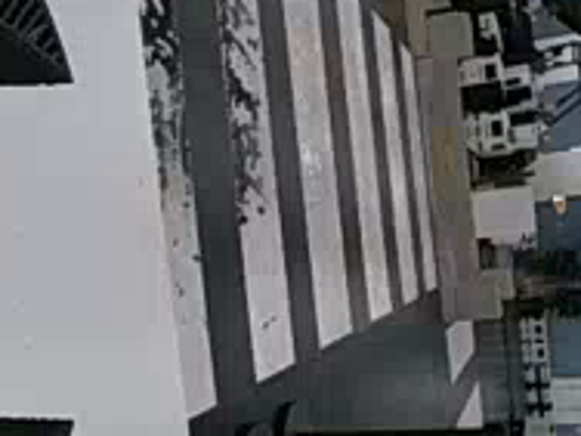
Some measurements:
the spot at x=573, y=292 → the spot at x=548, y=304 length (metres):
0.57
the spot at x=573, y=292 depth (from camera) (metres):
13.98
the spot at x=372, y=255 camera range (metres):
4.34
the spot at x=409, y=211 depth (from camera) (metres):
5.51
the spot at x=548, y=304 depth (from camera) (metres):
14.16
camera range to the spot at x=310, y=128 (metres):
3.50
